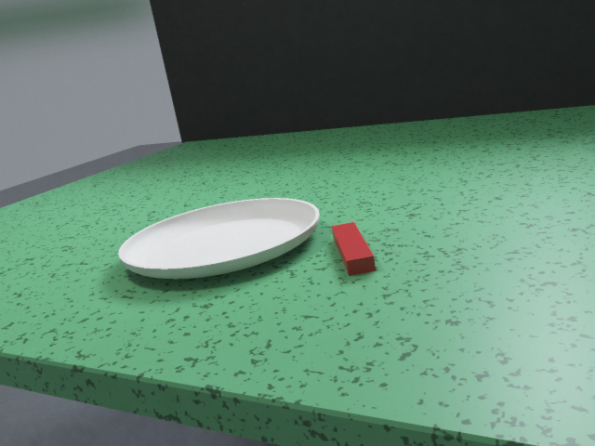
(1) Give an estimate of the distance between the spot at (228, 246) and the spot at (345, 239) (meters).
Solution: 0.126
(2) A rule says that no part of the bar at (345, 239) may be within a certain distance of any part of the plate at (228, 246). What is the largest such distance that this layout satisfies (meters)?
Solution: 0.013
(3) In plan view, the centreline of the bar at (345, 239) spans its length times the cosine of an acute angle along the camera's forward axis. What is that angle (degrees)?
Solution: 1
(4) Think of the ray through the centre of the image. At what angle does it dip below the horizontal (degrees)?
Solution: 17
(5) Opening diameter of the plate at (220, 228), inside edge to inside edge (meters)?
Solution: 0.188
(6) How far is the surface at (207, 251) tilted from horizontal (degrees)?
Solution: 0
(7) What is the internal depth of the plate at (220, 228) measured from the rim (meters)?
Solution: 0.017
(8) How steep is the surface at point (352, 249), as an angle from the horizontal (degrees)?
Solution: 0
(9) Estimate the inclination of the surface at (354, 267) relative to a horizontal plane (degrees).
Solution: 90
